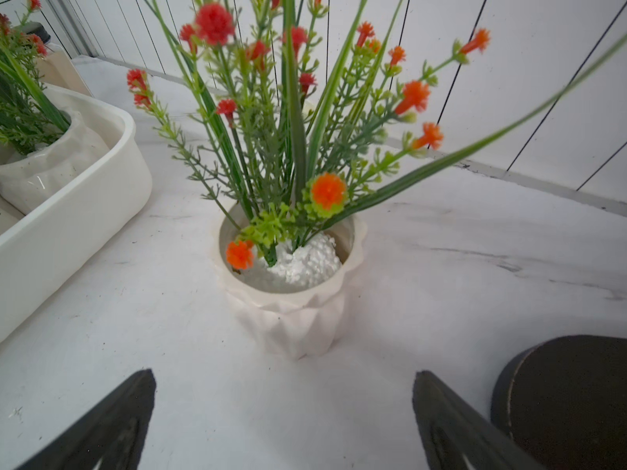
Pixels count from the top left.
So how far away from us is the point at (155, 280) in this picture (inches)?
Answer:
8.2
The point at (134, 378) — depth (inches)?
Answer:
3.1
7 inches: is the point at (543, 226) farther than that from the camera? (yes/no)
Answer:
yes
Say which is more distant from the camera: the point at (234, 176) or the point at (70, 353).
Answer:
point at (70, 353)
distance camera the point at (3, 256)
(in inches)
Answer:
5.8
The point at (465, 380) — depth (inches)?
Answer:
6.7
